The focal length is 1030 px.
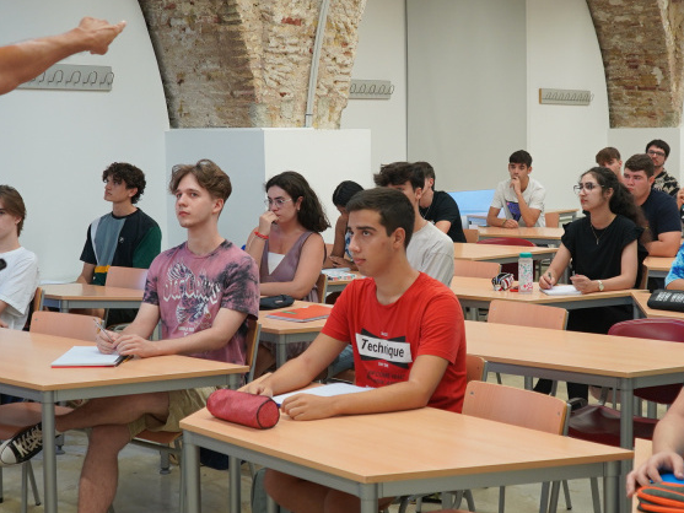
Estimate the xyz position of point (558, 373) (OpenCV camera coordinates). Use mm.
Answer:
(787, 427, 3739)

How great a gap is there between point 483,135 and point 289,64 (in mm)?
3719

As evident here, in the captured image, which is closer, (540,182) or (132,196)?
(132,196)

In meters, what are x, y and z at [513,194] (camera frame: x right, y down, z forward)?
(1.65, -0.60, 9.87)

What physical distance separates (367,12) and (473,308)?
15.8ft

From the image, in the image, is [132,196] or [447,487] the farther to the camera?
[132,196]

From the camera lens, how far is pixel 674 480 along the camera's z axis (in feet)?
7.69

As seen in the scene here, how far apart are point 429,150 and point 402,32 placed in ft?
4.06

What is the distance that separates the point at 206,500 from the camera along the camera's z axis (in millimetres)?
4670

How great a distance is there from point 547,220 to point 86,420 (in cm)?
692

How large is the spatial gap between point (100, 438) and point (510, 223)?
6255 millimetres

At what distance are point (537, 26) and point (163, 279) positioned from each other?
8.96 metres

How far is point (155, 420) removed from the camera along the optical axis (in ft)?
13.4

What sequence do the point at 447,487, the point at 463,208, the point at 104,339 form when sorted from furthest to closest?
1. the point at 463,208
2. the point at 104,339
3. the point at 447,487

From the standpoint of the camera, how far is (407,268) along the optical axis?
132 inches

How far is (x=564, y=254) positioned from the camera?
234 inches

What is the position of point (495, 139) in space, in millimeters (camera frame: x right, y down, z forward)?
(1727, -1318, 11533)

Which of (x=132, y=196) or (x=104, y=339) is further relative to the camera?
(x=132, y=196)

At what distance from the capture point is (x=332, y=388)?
10.8 ft

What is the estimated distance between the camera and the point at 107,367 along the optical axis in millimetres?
3737

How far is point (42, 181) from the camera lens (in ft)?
25.2

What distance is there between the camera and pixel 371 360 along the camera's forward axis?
3.40m

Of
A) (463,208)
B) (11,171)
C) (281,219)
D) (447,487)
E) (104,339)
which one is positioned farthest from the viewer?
(463,208)
